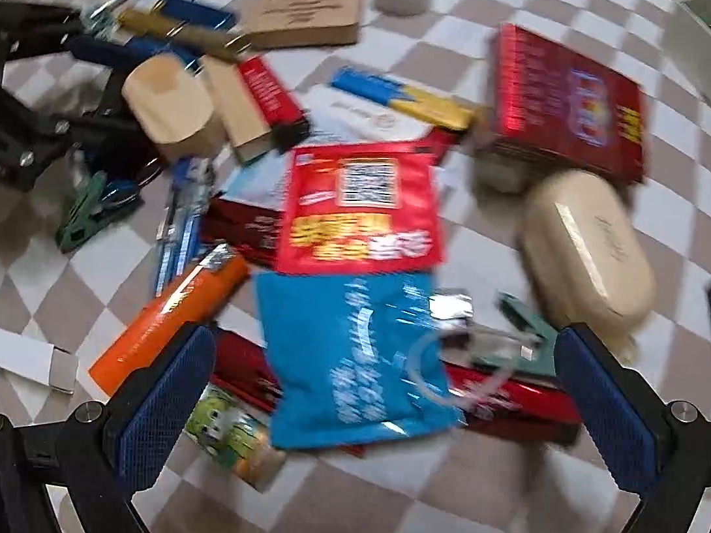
farther of the beige case seen at (586, 251) and the red packet seen at (361, 212)	the red packet
width (the red packet seen at (361, 212))	6.4 centimetres
the red box seen at (566, 101) depth from viewpoint	15.9 centimetres
true distance the blue packet seen at (357, 355) to the red packet seen at (361, 212)	5.8 centimetres
